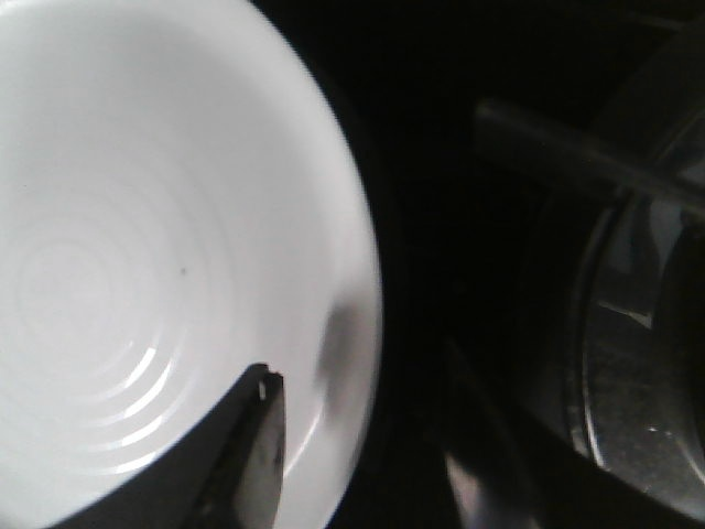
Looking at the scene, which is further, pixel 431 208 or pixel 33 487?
pixel 33 487

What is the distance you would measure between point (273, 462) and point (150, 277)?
0.065 m

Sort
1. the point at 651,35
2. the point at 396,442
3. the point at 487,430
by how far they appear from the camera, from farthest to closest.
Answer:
the point at 396,442
the point at 651,35
the point at 487,430

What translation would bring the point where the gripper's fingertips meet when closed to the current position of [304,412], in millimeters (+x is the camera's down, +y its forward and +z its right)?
(7, 16, -14)

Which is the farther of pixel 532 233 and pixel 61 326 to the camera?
pixel 61 326

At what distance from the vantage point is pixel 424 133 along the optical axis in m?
0.133

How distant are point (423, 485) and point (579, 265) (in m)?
0.068

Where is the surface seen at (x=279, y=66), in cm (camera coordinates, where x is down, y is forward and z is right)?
(-4.2, 12.3, -1.6)

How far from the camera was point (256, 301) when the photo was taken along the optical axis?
5.45 inches

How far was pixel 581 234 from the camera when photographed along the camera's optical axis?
11.9cm

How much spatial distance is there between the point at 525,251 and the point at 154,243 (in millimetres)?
94

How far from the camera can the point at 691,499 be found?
0.121 meters

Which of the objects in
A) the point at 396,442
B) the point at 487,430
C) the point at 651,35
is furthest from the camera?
the point at 396,442

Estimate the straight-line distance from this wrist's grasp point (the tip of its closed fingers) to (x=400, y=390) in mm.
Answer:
26

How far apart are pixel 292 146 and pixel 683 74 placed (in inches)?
3.32

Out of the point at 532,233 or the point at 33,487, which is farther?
the point at 33,487

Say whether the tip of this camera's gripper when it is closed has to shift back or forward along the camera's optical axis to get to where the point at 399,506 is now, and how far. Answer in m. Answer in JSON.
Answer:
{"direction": "forward", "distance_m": 0.026}

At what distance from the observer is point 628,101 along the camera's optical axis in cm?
11.5

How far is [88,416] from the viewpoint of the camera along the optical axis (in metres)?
0.153

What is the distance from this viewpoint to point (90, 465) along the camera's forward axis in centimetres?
15.4

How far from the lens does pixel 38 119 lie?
14.8 cm

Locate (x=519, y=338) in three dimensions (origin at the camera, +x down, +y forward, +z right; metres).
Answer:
(0.020, 0.124, 0.039)

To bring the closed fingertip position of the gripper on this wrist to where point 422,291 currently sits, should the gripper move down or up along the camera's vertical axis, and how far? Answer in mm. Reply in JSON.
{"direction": "up", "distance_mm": 22}

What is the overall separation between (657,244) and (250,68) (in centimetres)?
9.8

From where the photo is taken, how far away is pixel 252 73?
0.415 ft

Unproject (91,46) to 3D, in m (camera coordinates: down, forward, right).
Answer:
(-0.053, 0.141, -0.066)
